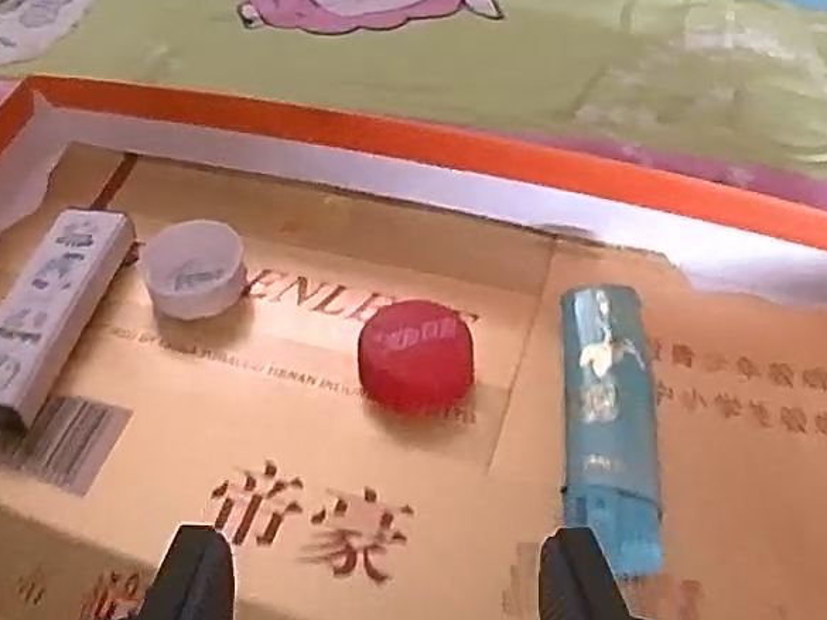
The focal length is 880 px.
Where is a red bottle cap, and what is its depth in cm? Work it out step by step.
Position in the image: (412, 353)
Edge pixels: (358, 356), (472, 356)
Span in the image = 472 − 358 = 114 px
Actual span ≈ 2.9 cm
Depth = focal length × actual span / span in the image = 880 × 2.9 / 114 = 22.4 cm
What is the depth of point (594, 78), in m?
0.314
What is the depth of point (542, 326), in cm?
23.8
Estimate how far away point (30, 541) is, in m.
0.201
